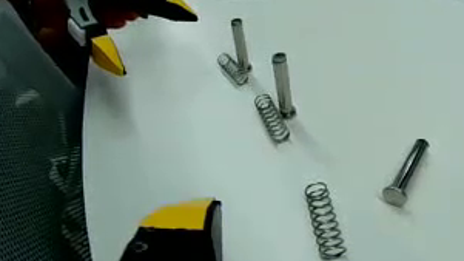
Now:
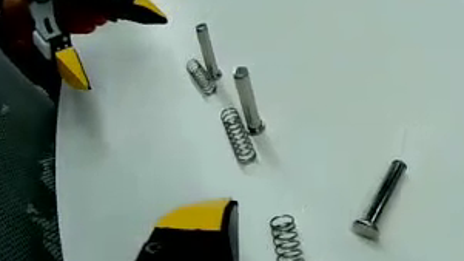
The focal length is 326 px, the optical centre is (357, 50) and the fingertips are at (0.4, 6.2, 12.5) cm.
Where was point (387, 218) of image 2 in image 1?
[414, 187]
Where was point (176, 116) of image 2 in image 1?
[208, 102]
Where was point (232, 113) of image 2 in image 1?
[265, 99]
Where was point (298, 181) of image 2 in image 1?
[327, 159]
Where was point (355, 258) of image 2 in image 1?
[383, 223]
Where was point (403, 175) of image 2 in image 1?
[426, 152]
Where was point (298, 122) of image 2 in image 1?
[326, 109]
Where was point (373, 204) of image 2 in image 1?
[401, 173]
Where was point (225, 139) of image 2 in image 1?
[259, 122]
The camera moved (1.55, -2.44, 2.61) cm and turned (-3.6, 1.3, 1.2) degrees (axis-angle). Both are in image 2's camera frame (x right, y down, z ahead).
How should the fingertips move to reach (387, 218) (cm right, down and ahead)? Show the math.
In image 1: (414, 187)
Lens distortion: too large to triangulate
Estimated depth: about 18.4 cm
Right of the camera: about 1.9 cm
Down from the camera: about 10.5 cm
Offset = (right, down, depth) - fingertips = (1.9, 10.5, 18.4) - (0.4, 6.2, 12.5) = (1.5, 4.3, 5.9) cm
Between the fingers? no
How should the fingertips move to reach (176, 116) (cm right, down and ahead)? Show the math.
In image 1: (208, 102)
Lens distortion: too large to triangulate
Estimated depth: about 25.5 cm
Right of the camera: about -16.2 cm
Down from the camera: about 5.9 cm
Offset = (right, down, depth) - fingertips = (-16.2, 5.9, 25.5) - (0.4, 6.2, 12.5) = (-16.6, -0.3, 13.0) cm
Between the fingers? no
